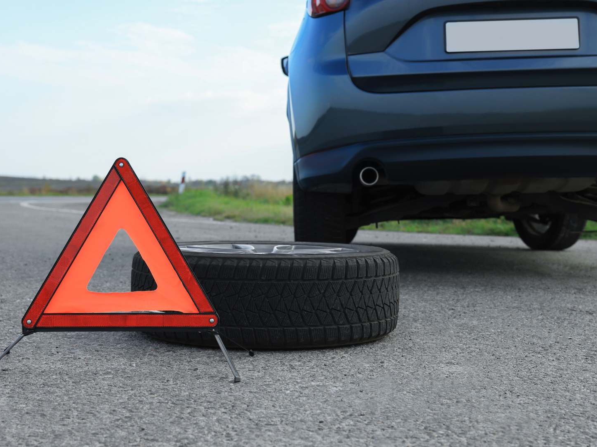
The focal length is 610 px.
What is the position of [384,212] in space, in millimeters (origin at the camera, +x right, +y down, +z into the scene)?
(491, -61, 3530)

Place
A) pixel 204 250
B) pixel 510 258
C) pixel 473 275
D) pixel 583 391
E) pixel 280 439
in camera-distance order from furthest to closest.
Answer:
pixel 510 258, pixel 473 275, pixel 204 250, pixel 583 391, pixel 280 439

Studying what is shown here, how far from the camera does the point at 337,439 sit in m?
1.30

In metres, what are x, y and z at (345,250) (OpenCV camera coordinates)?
(0.19, 0.11, 2.55)

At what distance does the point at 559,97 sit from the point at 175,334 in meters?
1.87

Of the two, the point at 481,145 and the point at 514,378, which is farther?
the point at 481,145

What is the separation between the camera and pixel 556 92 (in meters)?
2.64

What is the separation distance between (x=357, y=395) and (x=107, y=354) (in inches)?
33.4

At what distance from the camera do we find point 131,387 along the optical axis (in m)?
1.63

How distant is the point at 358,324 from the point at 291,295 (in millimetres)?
267

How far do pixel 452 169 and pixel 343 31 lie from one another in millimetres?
798

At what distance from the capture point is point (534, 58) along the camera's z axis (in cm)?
266

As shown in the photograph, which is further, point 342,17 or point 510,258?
point 510,258

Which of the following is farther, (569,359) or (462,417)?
(569,359)

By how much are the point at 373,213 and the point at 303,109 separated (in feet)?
2.73

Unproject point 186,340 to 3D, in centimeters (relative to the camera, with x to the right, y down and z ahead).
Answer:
(-38, 39, 206)

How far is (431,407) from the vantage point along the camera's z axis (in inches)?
59.5

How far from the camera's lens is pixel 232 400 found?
60.5 inches

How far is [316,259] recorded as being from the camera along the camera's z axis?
2.00 meters

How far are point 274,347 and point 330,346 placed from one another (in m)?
0.20

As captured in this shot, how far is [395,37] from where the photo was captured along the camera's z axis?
273cm

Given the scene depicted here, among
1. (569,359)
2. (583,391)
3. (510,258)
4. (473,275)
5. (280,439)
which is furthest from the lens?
(510,258)

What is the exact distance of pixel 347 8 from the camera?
280cm
